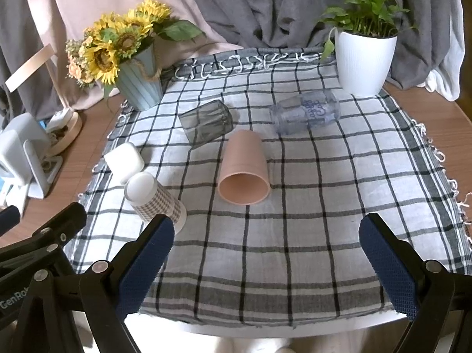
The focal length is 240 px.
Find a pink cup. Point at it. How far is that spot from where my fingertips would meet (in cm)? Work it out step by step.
Where the fingertips would meet: pixel (268, 214), depth ≈ 12.9 cm
Pink cup: pixel (237, 166), depth ≈ 33.5 cm
Ahead = object depth - fingertip depth = 33.5 - 12.9 = 20.6 cm
Right of the fingertips ≈ -4.1 cm
Down from the fingertips ≈ -1.1 cm
Straight-line distance = √(ahead² + right² + down²) = √(20.6² + (-4.1)² + (-1.1)²) = 21.0 cm
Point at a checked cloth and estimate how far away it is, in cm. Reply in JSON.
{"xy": [285, 259], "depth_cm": 30.3}
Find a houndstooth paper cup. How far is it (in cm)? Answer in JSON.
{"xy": [148, 198], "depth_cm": 29.1}
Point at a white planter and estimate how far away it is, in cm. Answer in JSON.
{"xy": [363, 59], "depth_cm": 44.8}
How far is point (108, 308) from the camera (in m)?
0.046
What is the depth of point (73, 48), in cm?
38.4
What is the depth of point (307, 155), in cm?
42.7
